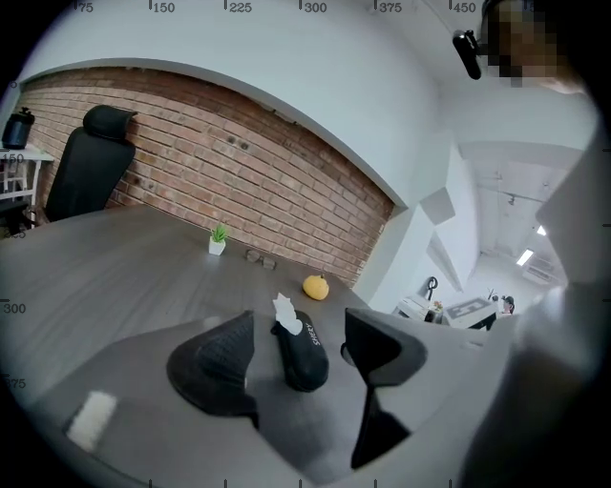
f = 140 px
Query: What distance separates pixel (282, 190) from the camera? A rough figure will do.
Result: Estimated at 701 mm.
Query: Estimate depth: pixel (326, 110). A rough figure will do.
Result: Depth: 528 mm.
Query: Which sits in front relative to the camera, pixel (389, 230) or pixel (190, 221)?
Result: Pretty sure it's pixel (190, 221).
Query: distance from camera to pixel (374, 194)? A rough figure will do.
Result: Roughly 906 mm from the viewpoint.
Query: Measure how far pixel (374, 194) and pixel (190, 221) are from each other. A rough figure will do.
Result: 1103 mm or so.
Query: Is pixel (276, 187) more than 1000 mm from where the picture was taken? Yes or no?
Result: no
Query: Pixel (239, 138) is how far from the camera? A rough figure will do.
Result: The depth is 560 mm.
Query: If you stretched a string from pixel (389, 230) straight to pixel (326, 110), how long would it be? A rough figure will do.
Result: About 875 mm, straight-line.
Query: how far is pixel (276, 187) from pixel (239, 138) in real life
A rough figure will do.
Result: Roughly 298 mm in a straight line.
